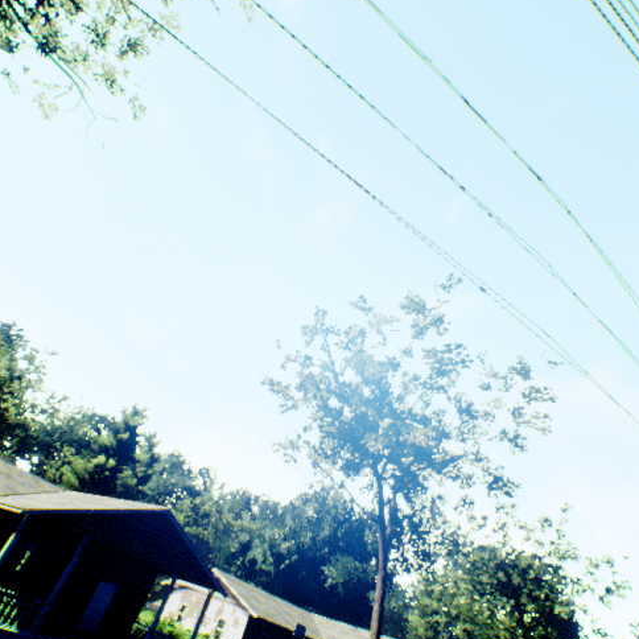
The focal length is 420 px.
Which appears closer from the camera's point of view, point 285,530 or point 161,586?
point 285,530

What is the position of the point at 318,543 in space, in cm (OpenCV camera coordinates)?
(-9, 3293, 6039)

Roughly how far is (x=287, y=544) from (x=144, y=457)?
27224 millimetres

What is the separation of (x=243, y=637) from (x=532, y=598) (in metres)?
30.3

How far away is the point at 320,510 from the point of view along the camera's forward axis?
210 feet

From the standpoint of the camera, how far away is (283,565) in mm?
53040

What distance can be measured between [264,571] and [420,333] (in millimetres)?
49522

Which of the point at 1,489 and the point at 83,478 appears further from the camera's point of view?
the point at 83,478

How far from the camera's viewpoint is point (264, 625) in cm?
3335

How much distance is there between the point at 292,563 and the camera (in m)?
54.8

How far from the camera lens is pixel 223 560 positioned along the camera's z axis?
2389 inches

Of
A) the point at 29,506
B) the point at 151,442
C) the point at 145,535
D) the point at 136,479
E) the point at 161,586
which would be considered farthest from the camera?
the point at 161,586

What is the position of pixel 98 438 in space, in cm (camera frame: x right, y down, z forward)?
(-3163, 1722, 5937)

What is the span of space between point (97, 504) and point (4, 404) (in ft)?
228

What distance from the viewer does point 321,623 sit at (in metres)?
41.7

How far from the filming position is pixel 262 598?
36.8m

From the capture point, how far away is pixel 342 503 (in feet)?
206

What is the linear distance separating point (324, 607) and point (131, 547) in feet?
169

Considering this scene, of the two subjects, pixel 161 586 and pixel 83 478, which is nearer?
pixel 83 478

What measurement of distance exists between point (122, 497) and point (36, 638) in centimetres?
5560

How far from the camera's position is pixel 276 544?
56.0 meters

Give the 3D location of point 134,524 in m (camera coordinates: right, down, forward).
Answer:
(-8.25, 9.17, 18.29)

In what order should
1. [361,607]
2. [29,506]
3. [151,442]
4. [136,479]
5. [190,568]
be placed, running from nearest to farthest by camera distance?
[29,506], [190,568], [361,607], [136,479], [151,442]
